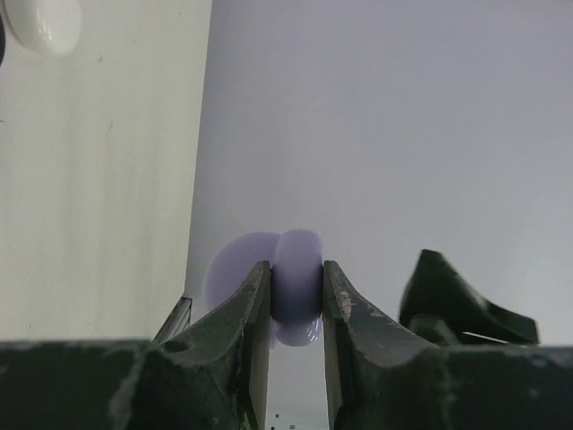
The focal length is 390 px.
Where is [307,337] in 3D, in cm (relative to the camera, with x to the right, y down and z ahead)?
(0.8, 4.5, 14.3)

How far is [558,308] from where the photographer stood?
85.0cm

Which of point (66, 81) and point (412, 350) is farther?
point (66, 81)

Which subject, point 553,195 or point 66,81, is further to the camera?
point 553,195

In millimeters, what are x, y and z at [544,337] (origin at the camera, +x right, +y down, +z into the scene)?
(600, 285, 865)

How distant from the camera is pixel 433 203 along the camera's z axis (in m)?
0.798

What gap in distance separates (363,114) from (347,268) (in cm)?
32.4

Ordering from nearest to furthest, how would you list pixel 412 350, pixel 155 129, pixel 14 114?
pixel 412 350 < pixel 14 114 < pixel 155 129

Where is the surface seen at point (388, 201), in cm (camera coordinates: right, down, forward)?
(21.2, -2.8, 79.7)

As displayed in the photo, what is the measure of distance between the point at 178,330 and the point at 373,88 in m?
0.597

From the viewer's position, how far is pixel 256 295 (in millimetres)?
106

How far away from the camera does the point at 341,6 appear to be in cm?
71.9

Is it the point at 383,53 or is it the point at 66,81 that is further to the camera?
the point at 383,53

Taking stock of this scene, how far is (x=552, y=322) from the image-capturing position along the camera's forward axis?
0.857 metres

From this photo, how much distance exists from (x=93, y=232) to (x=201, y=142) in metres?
0.461

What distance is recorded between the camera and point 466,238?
81.4 centimetres

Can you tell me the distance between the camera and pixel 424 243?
81.6cm

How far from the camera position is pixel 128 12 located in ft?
1.133

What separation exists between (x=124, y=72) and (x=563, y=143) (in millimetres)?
834

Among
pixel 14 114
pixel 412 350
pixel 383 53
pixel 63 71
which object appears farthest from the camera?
pixel 383 53

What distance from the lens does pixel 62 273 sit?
29.7 cm

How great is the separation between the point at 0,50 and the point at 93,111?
133mm

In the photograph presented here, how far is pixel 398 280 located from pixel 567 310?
0.409 metres
